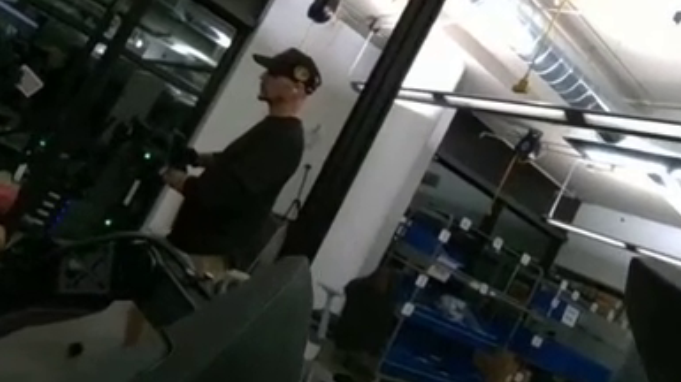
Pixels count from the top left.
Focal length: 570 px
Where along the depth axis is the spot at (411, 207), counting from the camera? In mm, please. Somewhere near 5118 millimeters.
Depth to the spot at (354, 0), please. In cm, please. Its depth is about 477.9 centimeters.
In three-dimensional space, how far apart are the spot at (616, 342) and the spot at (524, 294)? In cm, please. It comes to 90.2 centimeters.
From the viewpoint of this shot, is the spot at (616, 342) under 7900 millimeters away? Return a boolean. true
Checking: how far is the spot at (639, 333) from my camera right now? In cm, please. 9.5 centimeters or so.
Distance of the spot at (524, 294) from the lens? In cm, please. About 517.4 centimeters.
